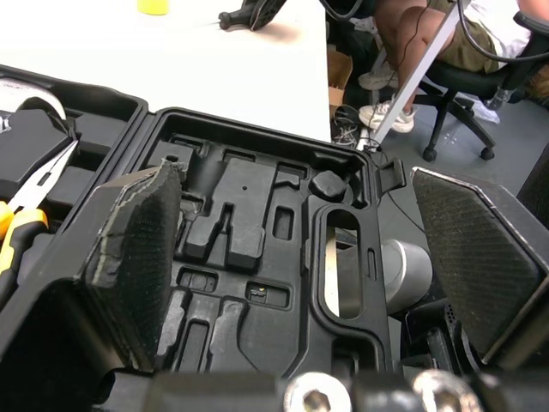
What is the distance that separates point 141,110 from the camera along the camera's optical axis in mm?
273

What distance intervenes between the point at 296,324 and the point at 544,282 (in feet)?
0.577

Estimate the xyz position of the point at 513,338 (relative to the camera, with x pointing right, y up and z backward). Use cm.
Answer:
(4.6, -2.5, -6.3)

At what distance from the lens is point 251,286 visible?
0.232 metres

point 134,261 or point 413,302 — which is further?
point 413,302

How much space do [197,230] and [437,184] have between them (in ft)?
0.560

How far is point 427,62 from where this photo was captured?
123.7cm

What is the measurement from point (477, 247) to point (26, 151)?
0.870ft

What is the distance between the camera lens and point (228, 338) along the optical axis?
0.626 feet

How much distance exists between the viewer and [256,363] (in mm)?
198

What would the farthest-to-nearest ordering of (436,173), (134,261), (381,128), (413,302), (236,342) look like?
(381,128), (413,302), (236,342), (436,173), (134,261)

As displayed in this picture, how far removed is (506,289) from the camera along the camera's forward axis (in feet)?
0.206

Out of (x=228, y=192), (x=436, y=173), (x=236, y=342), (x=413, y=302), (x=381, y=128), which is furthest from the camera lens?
(x=381, y=128)

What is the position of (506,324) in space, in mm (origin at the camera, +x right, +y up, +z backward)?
(44, -22, -63)

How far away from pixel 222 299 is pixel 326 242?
88 millimetres

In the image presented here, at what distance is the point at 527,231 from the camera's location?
63 mm

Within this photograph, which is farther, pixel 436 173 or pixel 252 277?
pixel 252 277

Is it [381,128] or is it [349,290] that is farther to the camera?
[381,128]

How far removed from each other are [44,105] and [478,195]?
0.292 meters

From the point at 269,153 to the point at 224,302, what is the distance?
0.480 feet

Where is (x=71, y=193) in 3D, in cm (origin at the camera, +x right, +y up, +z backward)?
(-13.0, 0.8, -21.7)

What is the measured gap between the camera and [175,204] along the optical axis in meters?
0.094

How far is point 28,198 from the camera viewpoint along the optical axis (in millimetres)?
208
